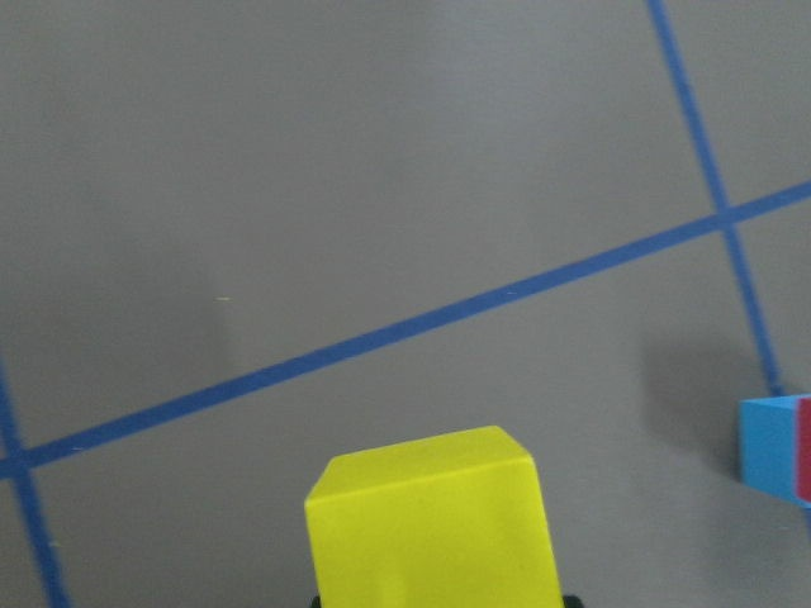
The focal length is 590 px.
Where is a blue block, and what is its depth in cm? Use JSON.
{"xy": [772, 464], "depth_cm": 32.3}
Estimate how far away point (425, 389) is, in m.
0.32
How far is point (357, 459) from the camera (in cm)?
16.3
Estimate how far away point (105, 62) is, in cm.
29.8
